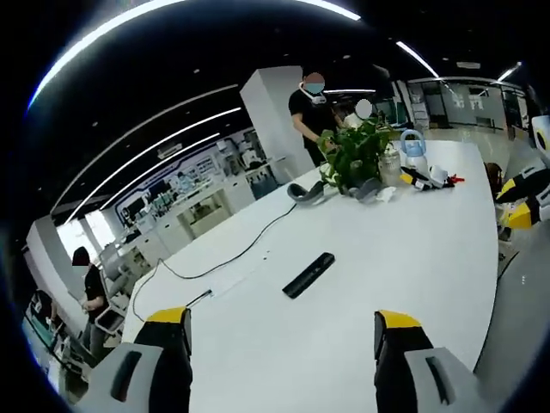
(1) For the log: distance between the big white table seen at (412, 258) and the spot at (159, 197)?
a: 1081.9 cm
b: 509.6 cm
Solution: b
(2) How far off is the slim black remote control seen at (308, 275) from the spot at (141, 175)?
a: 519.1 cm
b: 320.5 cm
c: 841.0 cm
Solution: a
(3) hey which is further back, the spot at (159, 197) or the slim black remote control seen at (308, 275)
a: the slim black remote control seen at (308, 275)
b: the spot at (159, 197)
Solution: b
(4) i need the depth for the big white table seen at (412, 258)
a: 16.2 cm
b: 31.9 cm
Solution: b
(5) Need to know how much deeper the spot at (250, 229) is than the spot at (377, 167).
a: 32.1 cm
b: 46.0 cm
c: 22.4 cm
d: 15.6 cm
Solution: d
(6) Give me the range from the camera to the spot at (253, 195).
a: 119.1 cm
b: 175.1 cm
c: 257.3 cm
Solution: c
